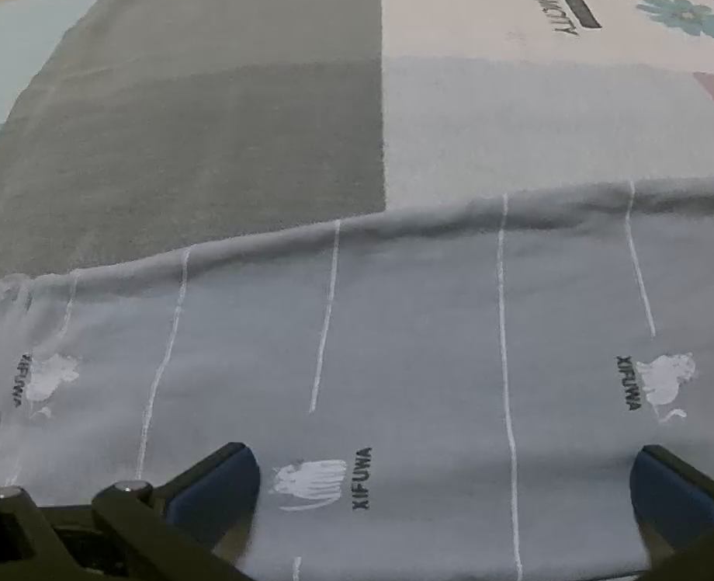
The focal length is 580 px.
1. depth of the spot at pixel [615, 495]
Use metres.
0.132 m
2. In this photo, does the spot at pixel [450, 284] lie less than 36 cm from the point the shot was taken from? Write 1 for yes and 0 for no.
1
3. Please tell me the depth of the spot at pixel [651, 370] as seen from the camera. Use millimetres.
152 mm
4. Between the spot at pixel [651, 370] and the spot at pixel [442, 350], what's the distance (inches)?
2.5 in
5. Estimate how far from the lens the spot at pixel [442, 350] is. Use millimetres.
165 mm
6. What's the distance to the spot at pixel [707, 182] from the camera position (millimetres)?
194 mm
